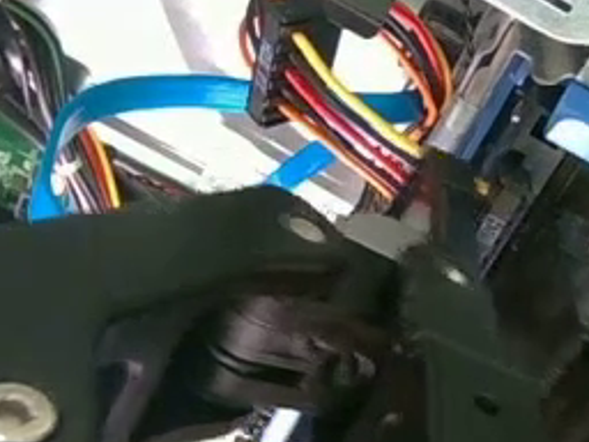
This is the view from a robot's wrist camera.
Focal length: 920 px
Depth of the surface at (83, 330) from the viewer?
8.4 cm
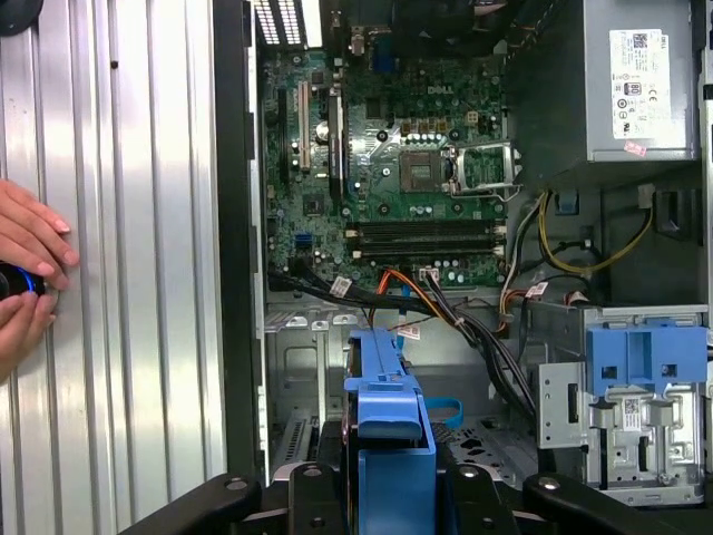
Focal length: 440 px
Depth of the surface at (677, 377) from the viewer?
30.5 cm
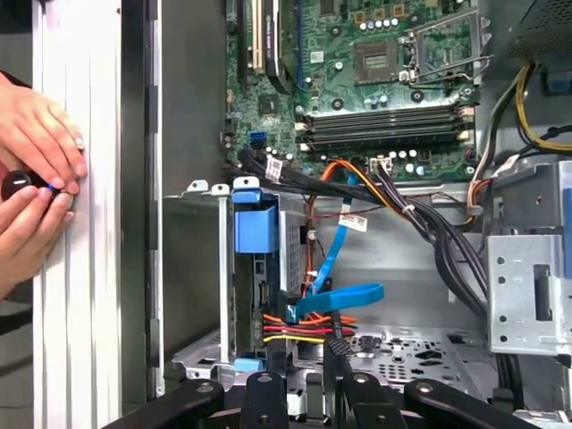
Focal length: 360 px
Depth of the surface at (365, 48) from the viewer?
34.7 cm
